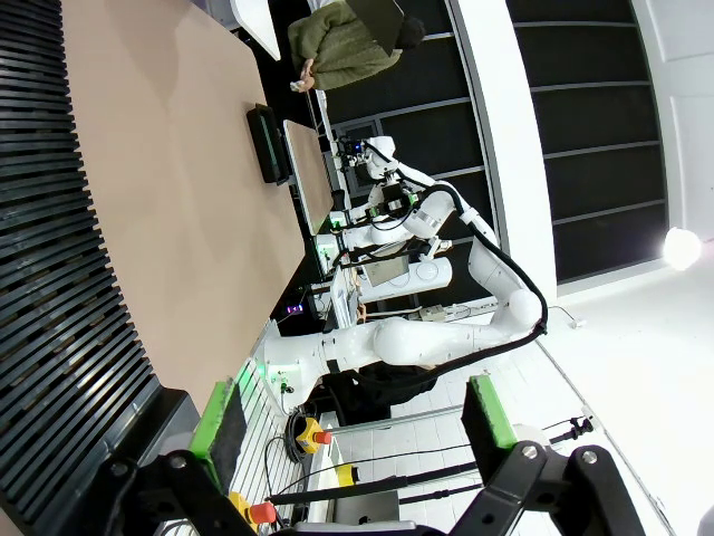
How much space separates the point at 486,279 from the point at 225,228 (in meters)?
0.724

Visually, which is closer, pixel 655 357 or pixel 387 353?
pixel 387 353

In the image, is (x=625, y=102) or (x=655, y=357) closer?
(x=655, y=357)

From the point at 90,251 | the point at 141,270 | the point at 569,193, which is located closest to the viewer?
the point at 90,251

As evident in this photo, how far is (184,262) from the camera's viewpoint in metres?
0.439

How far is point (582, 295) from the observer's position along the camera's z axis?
4901 millimetres

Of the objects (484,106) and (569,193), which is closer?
(484,106)

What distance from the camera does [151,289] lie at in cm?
36.0

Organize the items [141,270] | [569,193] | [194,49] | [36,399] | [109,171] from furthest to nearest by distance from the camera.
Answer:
[569,193] → [194,49] → [141,270] → [109,171] → [36,399]

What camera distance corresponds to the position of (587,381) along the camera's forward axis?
3325 millimetres

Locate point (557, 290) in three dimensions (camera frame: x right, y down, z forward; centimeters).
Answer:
(272.9, 22.8, 503.1)

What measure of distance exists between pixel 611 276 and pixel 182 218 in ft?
19.418

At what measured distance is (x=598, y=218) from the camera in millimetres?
4766

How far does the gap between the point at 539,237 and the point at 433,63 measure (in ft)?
8.223

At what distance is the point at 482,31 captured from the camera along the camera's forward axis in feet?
12.976

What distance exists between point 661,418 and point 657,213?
140.73 inches

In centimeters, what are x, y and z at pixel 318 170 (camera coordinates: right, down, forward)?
(-24.7, -68.0, 258.8)

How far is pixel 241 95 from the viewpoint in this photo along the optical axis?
2.582 ft

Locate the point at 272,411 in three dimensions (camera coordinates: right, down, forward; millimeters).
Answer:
(-210, 345, 964)

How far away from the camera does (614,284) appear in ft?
16.107

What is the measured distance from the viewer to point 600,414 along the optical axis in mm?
2866

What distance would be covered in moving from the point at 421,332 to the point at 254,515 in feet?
1.833

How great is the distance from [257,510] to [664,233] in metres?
6.491
